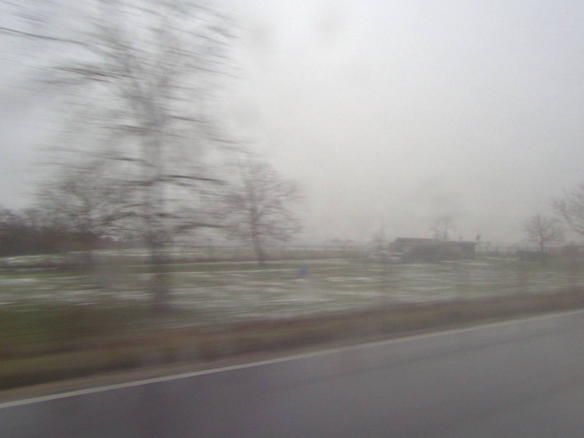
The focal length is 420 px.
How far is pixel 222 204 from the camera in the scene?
13.9 m

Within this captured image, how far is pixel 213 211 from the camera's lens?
13717 millimetres

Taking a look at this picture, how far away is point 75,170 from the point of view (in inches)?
496

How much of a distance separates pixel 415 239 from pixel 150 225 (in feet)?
171

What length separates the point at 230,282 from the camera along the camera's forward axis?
23.3 metres

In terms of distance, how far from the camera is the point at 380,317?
976 cm

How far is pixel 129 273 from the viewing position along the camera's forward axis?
840 cm

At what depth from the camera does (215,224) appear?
13.3 metres

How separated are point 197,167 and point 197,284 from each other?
925 centimetres

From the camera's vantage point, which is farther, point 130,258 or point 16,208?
point 16,208

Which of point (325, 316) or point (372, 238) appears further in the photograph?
point (372, 238)

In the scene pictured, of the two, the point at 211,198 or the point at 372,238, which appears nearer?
the point at 211,198

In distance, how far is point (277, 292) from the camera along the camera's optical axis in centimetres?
1866

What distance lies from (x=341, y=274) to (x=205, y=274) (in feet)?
30.9

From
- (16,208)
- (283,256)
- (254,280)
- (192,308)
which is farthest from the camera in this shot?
(283,256)

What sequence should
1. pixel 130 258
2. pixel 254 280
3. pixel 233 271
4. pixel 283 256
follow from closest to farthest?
pixel 130 258
pixel 254 280
pixel 233 271
pixel 283 256

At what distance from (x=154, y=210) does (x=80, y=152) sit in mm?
2924

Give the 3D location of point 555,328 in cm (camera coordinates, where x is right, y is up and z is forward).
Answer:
(468, -189, 773)

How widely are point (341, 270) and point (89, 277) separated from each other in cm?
2574

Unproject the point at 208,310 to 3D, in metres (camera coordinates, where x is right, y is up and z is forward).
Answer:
(-2.87, -3.01, 14.05)

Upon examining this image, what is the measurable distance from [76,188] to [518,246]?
56.5 ft

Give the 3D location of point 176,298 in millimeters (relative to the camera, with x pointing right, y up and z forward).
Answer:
(-4827, -3184, 17016)

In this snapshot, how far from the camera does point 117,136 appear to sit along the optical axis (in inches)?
469
